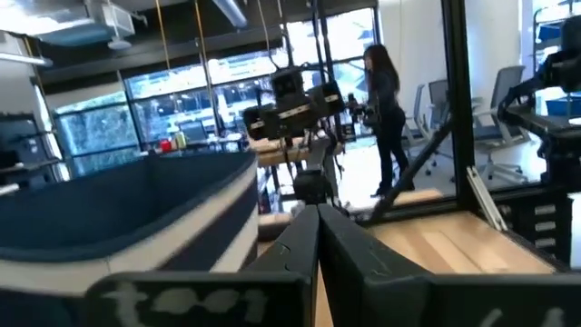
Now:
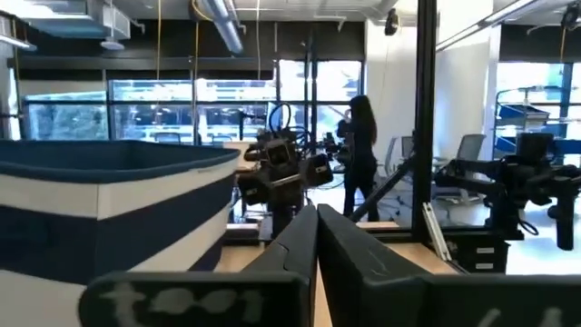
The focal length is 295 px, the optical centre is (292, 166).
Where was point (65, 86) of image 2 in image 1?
[87, 93]
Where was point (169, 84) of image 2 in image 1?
[182, 71]
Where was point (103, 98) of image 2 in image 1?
[124, 98]
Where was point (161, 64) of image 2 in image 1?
[169, 54]
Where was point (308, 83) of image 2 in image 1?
[319, 42]
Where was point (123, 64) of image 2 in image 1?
[134, 61]
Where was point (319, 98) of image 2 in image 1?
[333, 56]
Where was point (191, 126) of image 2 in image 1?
[211, 109]
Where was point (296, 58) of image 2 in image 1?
[303, 18]
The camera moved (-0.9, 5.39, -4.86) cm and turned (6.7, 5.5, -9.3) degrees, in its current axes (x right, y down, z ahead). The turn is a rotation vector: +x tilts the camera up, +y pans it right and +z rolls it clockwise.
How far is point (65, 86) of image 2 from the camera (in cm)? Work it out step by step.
In image 1: (87, 93)
Lens distortion: small
Without the rotation = (87, 93) rotated by (-6.7, -5.5, 9.3) degrees = (62, 89)
Shift in x = 62 - 65 = -3 px, too small to triangulate
Estimated depth ≈ 463.3 cm
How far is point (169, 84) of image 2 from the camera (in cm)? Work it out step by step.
In image 1: (182, 71)
Lens distortion: small
Without the rotation = (182, 71) rotated by (-6.7, -5.5, 9.3) degrees = (167, 86)
Shift in x = 167 - 169 = -2 px, too small to triangulate
Estimated depth ≈ 465.7 cm
